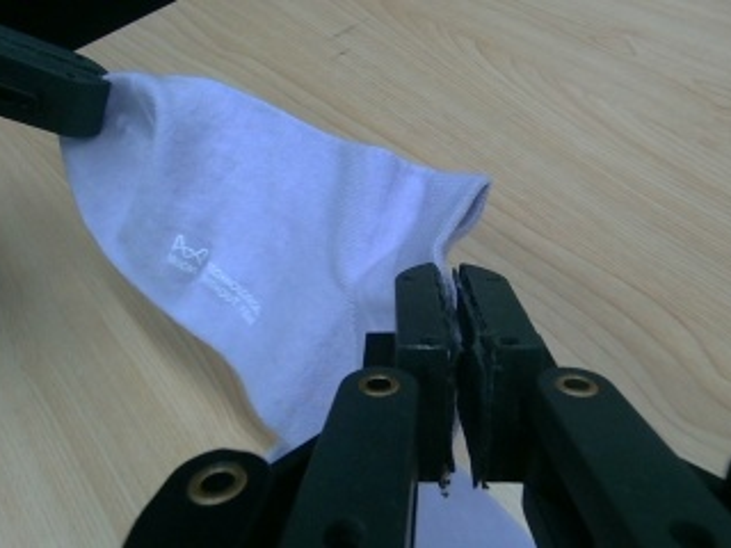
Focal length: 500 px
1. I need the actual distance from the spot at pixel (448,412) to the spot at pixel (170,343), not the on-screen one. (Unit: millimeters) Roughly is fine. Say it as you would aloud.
One hundred seventy-nine millimetres.
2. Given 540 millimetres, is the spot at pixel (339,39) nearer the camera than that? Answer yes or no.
Yes.
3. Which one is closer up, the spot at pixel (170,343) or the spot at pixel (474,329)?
The spot at pixel (474,329).
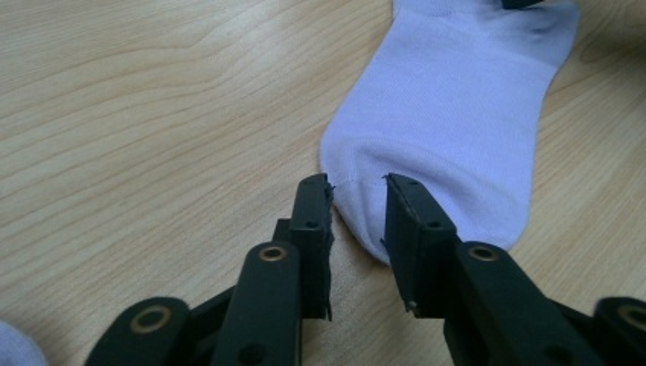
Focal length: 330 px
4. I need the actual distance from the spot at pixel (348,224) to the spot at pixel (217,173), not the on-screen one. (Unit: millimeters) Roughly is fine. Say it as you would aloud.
Fifty-four millimetres.
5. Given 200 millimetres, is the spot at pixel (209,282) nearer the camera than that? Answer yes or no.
Yes.
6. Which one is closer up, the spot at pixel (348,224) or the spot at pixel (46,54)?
The spot at pixel (348,224).
